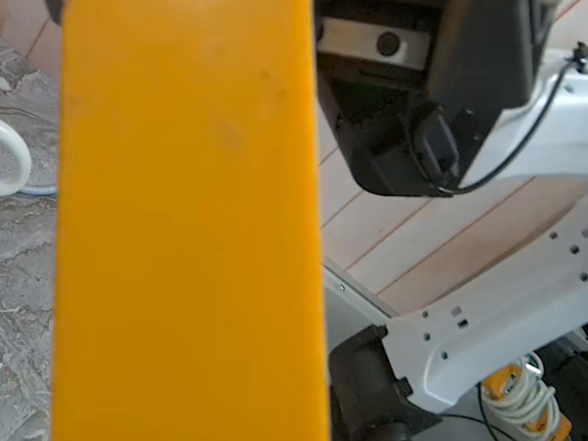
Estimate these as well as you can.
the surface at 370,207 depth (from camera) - 80 cm
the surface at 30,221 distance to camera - 46 cm
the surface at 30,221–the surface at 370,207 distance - 47 cm
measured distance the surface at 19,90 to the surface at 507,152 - 48 cm
